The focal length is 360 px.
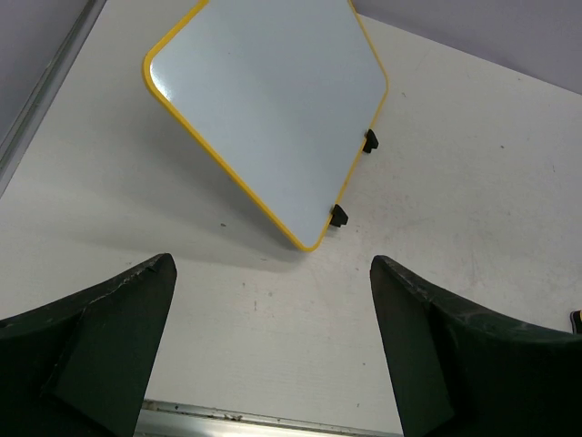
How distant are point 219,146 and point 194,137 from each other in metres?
0.03

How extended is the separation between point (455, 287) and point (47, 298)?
51.7cm

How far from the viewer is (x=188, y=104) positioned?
0.32 metres

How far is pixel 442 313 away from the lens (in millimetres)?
84

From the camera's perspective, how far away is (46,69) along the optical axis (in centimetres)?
50.6

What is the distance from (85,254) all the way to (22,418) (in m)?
0.38

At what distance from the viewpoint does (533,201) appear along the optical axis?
2.016 ft

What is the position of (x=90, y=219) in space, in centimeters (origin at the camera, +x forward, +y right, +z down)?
(42.0, -22.9, -0.3)

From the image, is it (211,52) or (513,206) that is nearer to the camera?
(211,52)

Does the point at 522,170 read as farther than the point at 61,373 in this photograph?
Yes

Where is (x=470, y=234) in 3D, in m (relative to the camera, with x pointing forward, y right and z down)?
(0.553, 0.291, 0.019)

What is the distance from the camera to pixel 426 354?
9.1 cm

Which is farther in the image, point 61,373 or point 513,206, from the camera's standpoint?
point 513,206

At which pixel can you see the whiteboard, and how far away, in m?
[264, 100], 0.389 m

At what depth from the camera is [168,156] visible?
1.557 feet

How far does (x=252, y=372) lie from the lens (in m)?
0.40

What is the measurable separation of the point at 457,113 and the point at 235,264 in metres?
0.50

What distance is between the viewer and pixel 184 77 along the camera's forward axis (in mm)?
314
